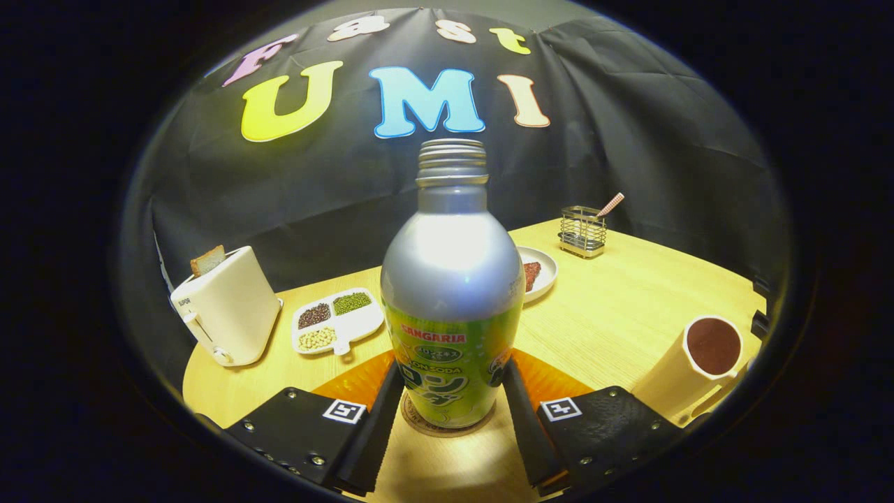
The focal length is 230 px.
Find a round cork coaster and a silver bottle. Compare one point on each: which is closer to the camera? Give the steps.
Round cork coaster: pixel (423, 427), depth ≈ 13.2 cm
Silver bottle: pixel (451, 267), depth ≈ 7.5 cm
Depths: 7.5 < 13.2
Closer to the camera: silver bottle
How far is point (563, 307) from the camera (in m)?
0.283
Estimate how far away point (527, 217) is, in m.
0.731
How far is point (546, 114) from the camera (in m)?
0.639
